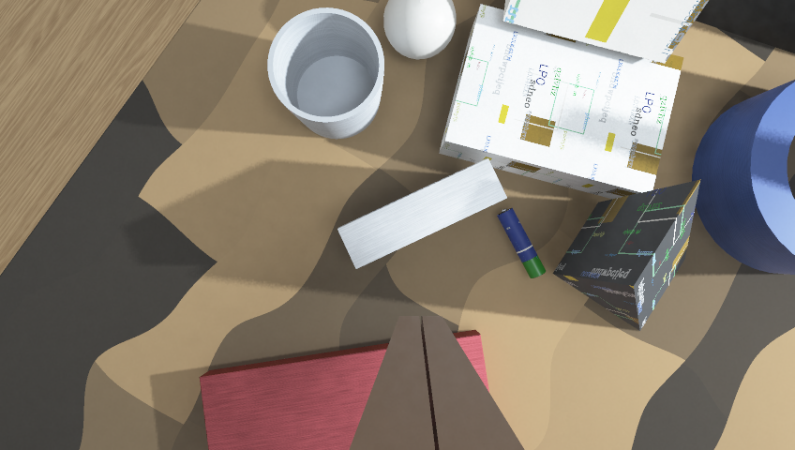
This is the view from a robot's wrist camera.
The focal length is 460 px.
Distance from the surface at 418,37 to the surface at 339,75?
57 mm

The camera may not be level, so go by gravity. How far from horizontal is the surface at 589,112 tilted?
0°

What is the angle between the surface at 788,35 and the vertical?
0°

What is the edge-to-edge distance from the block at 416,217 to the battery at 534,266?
9 mm

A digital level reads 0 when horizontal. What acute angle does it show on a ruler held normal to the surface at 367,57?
4°

